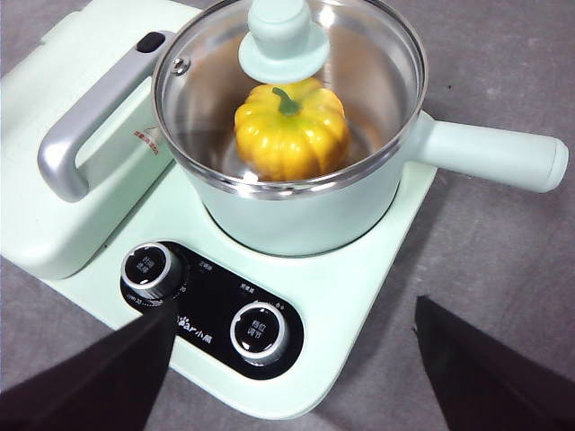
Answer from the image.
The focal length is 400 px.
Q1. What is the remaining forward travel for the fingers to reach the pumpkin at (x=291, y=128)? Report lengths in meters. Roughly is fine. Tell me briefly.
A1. 0.16 meters ahead.

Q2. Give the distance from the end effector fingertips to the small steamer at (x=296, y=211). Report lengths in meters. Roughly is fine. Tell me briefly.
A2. 0.10 meters, roughly.

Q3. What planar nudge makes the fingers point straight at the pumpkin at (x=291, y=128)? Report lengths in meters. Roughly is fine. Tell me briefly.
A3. 0.00 meters left and 0.03 meters up, roughly.

